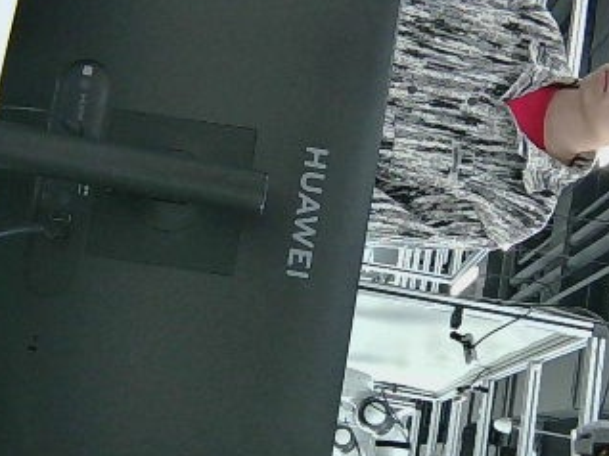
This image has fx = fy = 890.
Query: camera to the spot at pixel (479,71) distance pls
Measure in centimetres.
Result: 150.6 cm
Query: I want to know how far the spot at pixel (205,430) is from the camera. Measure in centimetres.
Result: 68.9 cm
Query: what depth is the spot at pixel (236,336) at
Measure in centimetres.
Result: 69.9 cm
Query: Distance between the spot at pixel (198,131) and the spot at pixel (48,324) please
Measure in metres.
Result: 0.193 m
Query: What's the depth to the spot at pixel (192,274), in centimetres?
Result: 70.9 cm
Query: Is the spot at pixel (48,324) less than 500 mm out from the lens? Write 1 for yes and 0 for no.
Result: 0
